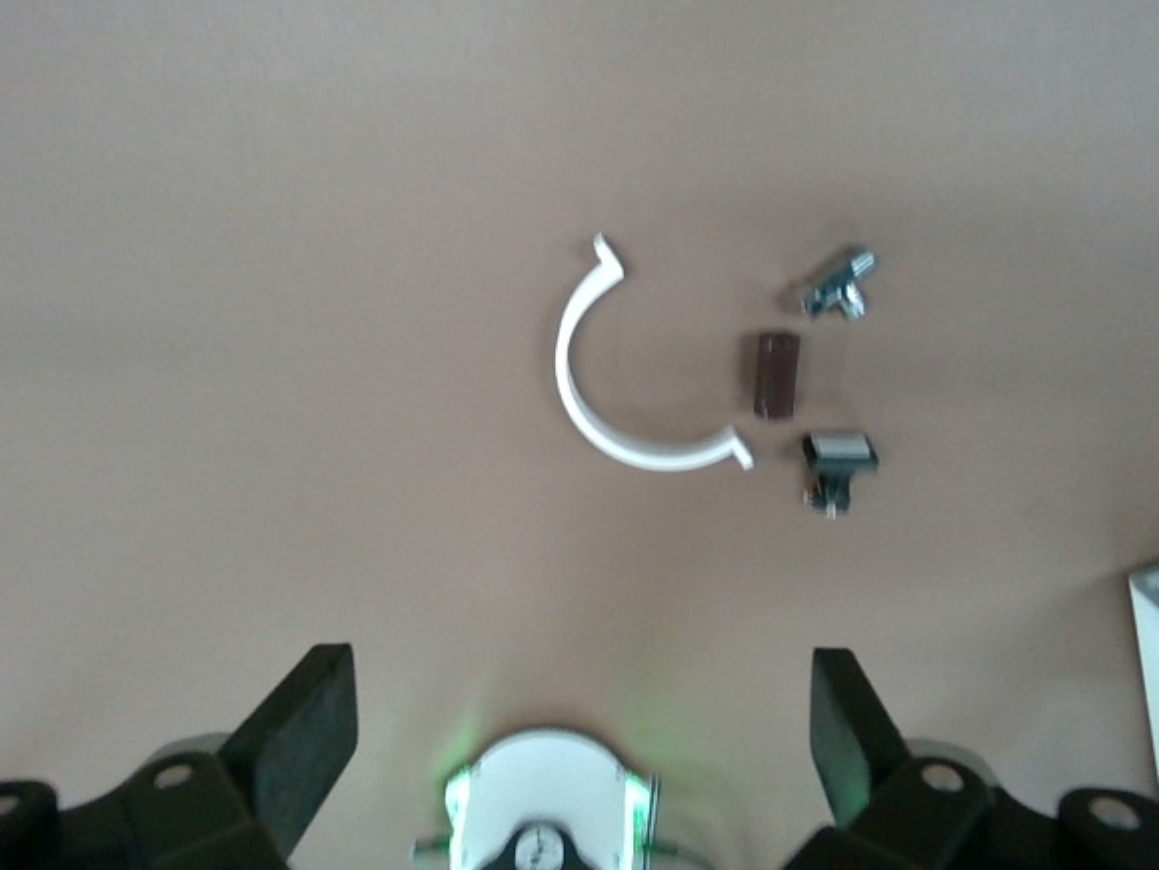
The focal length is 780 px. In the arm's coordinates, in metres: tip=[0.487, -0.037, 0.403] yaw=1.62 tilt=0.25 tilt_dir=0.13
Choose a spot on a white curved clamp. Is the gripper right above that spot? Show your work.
White curved clamp: pixel (668, 459)
Spot straight below the gripper: (603, 293)
Offset right in the image ≈ 0.044 m
Offset up in the image ≈ -0.123 m
Image right, in the arm's axes = (cos(yaw), sin(yaw)) = (cos(1.62), sin(1.62)) = (-0.049, 0.999)
Image up, in the arm's axes = (-sin(yaw), cos(yaw)) = (-0.999, -0.049)
Move = offset right × image right + offset up × image up = 0.044 × (-0.049, 0.999) + (-0.123) × (-0.999, -0.049) = (0.121, 0.050) m
Goal = tip + move = (0.487, -0.037) + (0.121, 0.050) = (0.608, 0.013) m
Length of the move = √(0.121² + 0.050²) = 0.131 m
Lined up (within 0.02 m)? 0.131 ≥ 0.02, so no
